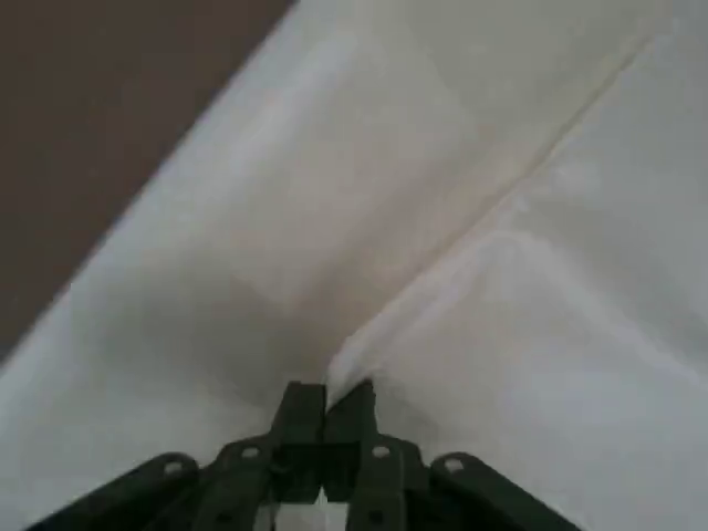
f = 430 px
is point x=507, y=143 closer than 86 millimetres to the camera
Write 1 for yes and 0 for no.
0

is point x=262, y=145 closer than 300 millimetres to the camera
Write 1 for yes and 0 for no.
1

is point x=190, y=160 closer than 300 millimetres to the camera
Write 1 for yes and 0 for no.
1

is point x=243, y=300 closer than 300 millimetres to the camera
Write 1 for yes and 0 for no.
1

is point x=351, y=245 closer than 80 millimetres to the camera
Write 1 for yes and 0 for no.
0

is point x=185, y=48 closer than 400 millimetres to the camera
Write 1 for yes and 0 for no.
1

